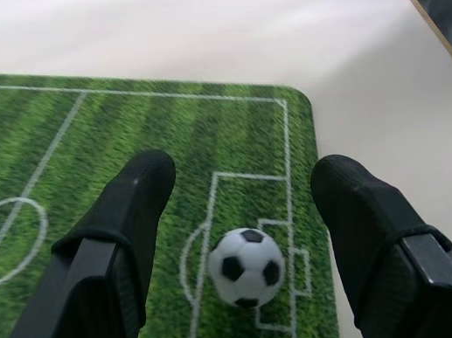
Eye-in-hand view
How far does the soccer ball lie from the point of view of this shot in m? Round it. Just the number.
0.11

0.04 meters wide hole, the soccer ball pass or not
(yes/no)
Yes.

